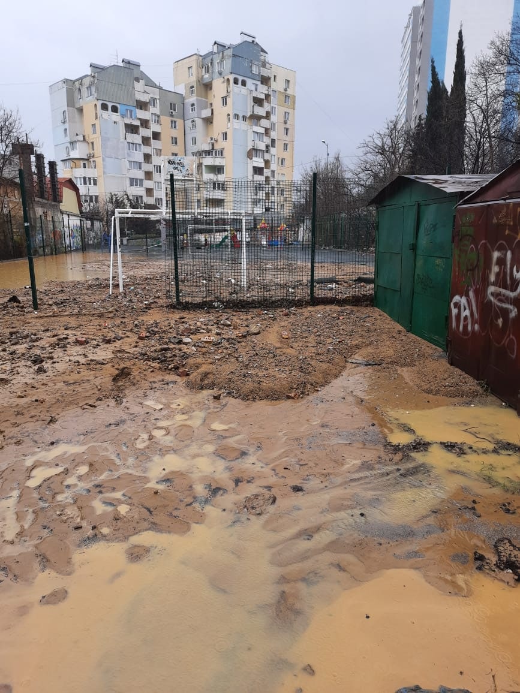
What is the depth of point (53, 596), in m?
2.391
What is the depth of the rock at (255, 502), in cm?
318.0
